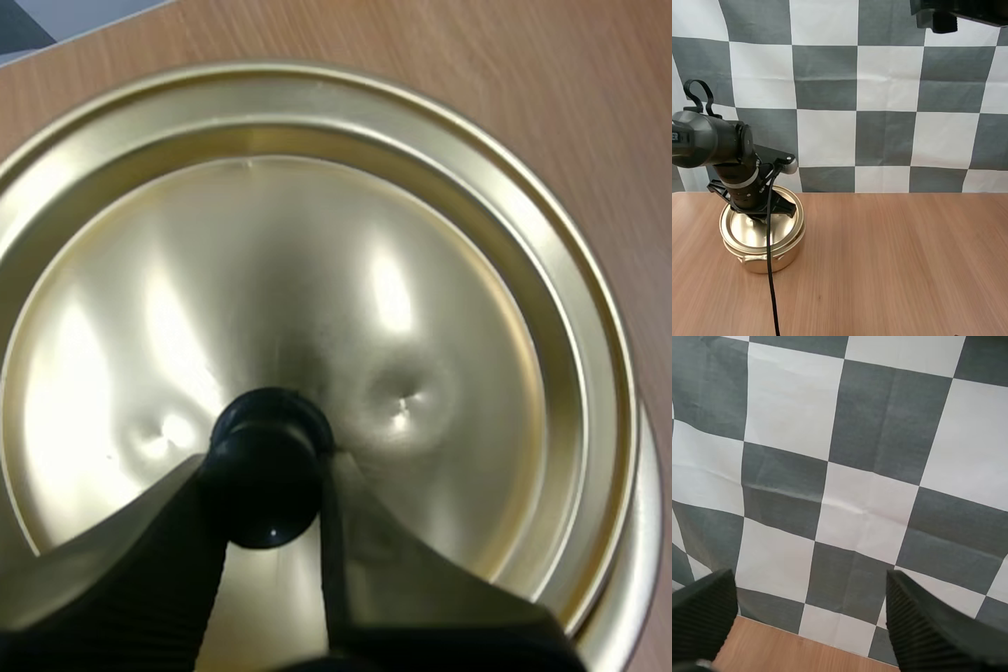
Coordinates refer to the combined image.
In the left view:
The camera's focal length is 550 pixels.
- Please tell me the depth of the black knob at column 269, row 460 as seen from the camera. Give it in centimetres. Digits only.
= 11
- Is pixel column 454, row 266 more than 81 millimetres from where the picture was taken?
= yes
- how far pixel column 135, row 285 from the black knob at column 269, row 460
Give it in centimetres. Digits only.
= 7
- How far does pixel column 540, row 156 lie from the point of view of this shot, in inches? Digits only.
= 9
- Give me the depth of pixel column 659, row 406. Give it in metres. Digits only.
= 0.20
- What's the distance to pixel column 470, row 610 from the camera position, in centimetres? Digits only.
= 5
